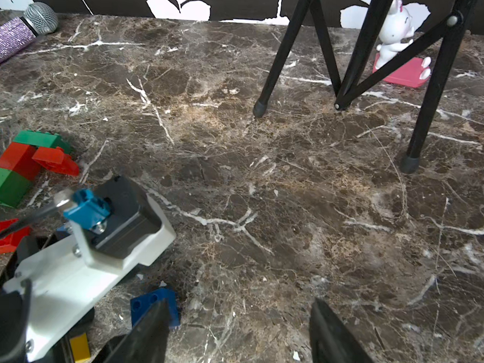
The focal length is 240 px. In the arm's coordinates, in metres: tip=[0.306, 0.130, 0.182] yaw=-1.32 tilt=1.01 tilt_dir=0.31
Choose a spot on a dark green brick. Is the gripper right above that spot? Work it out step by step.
Dark green brick: at (5, 187)
Going straight down, the gripper lands at: (250, 324)
Offset right in the picture: about -0.312 m
Offset up in the picture: about 0.139 m
Picture right, in the arm's axes = (cos(yaw), sin(yaw)) = (cos(-1.32), sin(-1.32)) = (0.248, -0.969)
Picture up, in the arm's axes = (-sin(yaw), cos(yaw)) = (0.969, 0.248)
Move = offset right * picture right + offset up * picture up = -0.312 * (0.248, -0.969) + 0.139 * (0.969, 0.248) = (0.057, 0.337) m
Goal = tip + move = (0.306, 0.130) + (0.057, 0.337) = (0.363, 0.467) m
Length of the move = sqrt(0.057^2 + 0.337^2) = 0.342 m
Lined up (within 0.02 m)? 0.342 >= 0.02, so no
